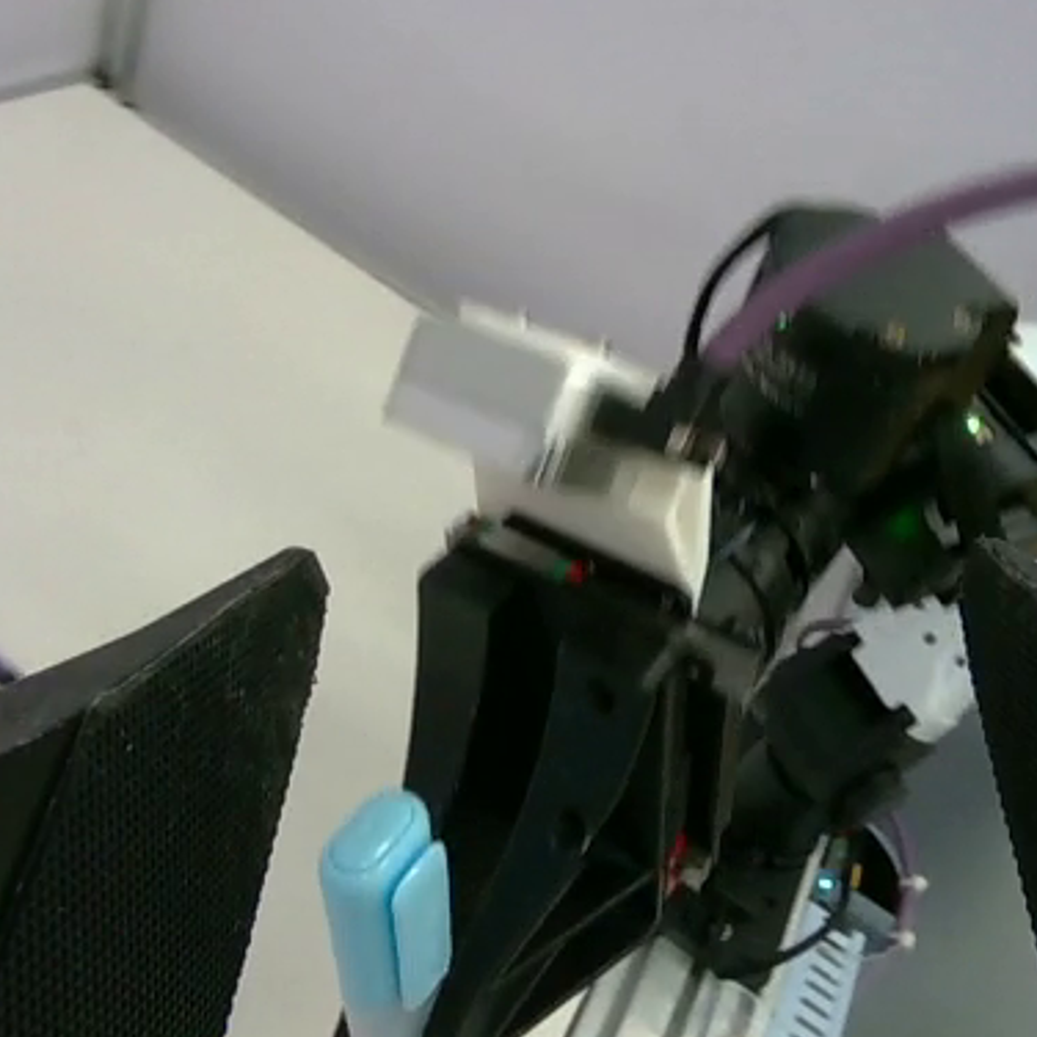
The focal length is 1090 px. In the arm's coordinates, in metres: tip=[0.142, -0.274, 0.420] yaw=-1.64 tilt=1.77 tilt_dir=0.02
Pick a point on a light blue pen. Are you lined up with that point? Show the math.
Light blue pen: at (384, 867)
Going straight down, the gripper lands at: (433, 889)
Error right in the image ≈ -0.012 m
Error up in the image ≈ -0.004 m
Image right, in the arm's axes = (cos(yaw), sin(yaw)) = (cos(-1.64), sin(-1.64)) = (-0.069, -0.998)
Image up, in the arm's axes = (-sin(yaw), cos(yaw)) = (0.998, -0.069)
Move = error right * image right + error up * image up = -0.012 * (-0.069, -0.998) + (-0.004) * (0.998, -0.069) = (-0.003, 0.012) m
Goal = tip + move = (0.142, -0.274) + (-0.003, 0.012) = (0.139, -0.262) m
Distance to move = sqrt((-0.003)^2 + 0.012^2) = 0.012 m
Lined up (within 0.02 m)? 0.012 < 0.02, so yes
